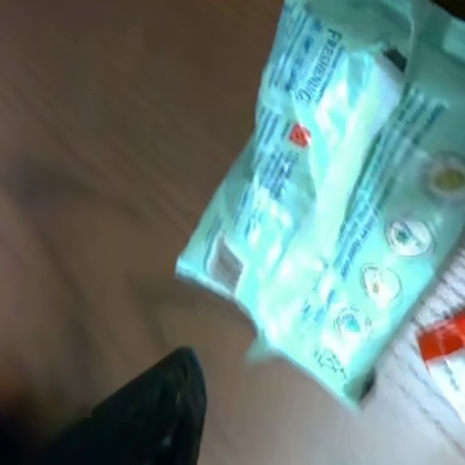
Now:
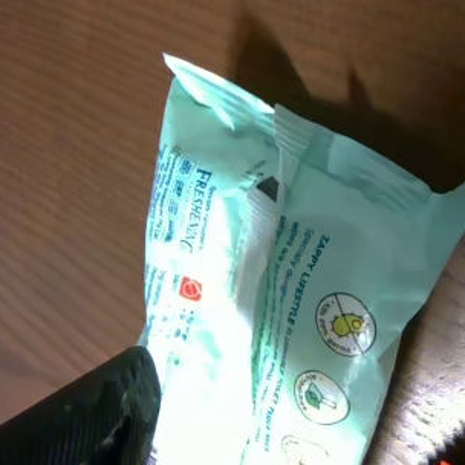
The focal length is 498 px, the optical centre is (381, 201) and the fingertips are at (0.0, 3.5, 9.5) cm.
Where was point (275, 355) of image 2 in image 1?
[371, 199]
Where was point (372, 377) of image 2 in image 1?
[457, 225]
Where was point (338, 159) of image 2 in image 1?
[453, 42]
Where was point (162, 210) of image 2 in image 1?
[287, 60]
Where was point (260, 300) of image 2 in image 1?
[367, 152]
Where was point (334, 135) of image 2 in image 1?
[452, 19]
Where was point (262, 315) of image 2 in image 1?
[364, 165]
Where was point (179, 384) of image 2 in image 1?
[274, 214]
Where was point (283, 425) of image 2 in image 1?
[366, 255]
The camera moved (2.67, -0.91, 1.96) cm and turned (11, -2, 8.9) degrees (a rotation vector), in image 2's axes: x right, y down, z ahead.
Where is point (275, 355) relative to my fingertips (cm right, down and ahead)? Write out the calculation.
Match in image 1: (371, 199)
Lens distortion: small
With the camera's turn undone = (371, 199) rotated by (-11, 2, -8.9) degrees = (396, 296)
Parallax in x = 396 - 275 = 121 px
Pixels from centre = 396 - 381 = 15 px
Depth = (focal length * move right - pixels from centre * move ahead) / parallax = (498 * 2.67 - 15 * 1.96) / 121 = (1329.66 - 29.4) / 121 = 1300.26 / 121 = 10.7 cm
Right of the camera = (x - centre x) * depth / focal length = (275 - 381) * 10.7 / 498 = -2.3 cm
Down from the camera = (y - centre y) * depth / focal length = (355 - 201) * 10.7 / 498 = 3.3 cm
From the fingertips = (right, down, depth) - fingertips = (-2.3, 3.3, 10.7) - (0.0, 3.5, 9.5) = (-2.3, -0.2, 1.2) cm
If I closed now, would that point be between the fingertips? maybe
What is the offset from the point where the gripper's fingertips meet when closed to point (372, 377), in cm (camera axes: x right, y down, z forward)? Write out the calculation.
Match in image 1: (457, 225)
Lens distortion: small
With the camera's turn undone = (457, 225) rotated by (-11, 2, -8.9) degrees = (488, 309)
Parallax in x = 488 - 372 = 116 px
Pixels from centre = 488 - 381 = 107 px
Depth = (focal length * move right - pixels from centre * move ahead) / parallax = (498 * 2.67 - 107 * 1.96) / 116 = (1329.66 - 209.72) / 116 = 1119.94 / 116 = 9.7 cm
Right of the camera = (x - centre x) * depth / focal length = (372 - 381) * 9.7 / 498 = -0.2 cm
Down from the camera = (y - centre y) * depth / focal length = (377 - 201) * 9.7 / 498 = 3.4 cm
From the fingertips = (right, down, depth) - fingertips = (-0.2, 3.4, 9.7) - (0.0, 3.5, 9.5) = (-0.2, -0.1, 0.2) cm
If I closed now, would that point be between the fingertips? yes
